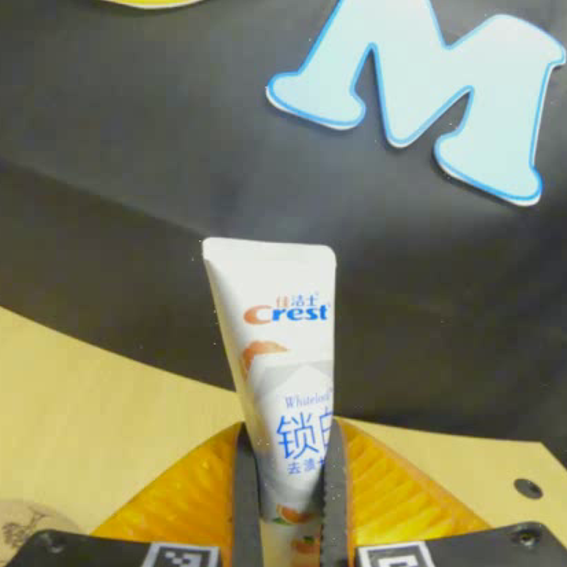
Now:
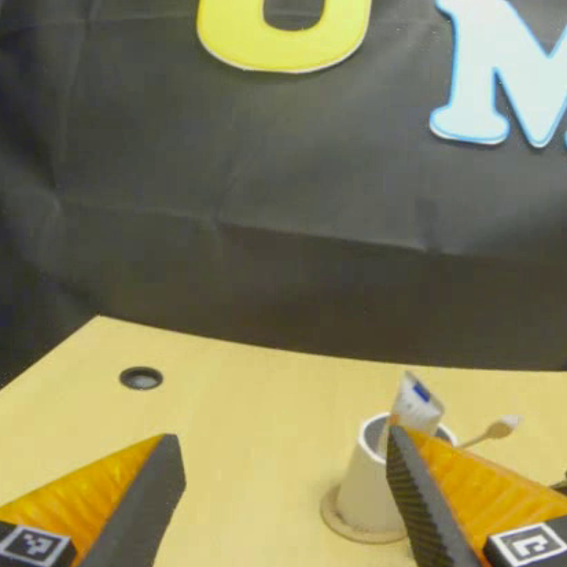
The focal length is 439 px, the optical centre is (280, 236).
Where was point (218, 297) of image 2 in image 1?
out of view
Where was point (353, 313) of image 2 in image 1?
[112, 296]
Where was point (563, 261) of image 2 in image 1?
[393, 290]
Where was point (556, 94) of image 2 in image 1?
[441, 91]
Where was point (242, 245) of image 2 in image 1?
[13, 188]
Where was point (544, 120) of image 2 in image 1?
[414, 117]
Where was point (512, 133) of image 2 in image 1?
[367, 123]
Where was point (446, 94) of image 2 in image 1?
[300, 60]
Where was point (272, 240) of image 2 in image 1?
[43, 190]
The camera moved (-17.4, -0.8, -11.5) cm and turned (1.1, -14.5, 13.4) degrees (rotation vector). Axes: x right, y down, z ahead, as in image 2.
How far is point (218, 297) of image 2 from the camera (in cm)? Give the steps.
Same point in image 1: out of view, so can't triangulate
Depth by eye ≈ 74.2 cm
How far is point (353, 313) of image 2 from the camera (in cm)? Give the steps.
Same point in image 1: (112, 296)
Lens distortion: too large to triangulate
Depth by eye ≈ 71.3 cm
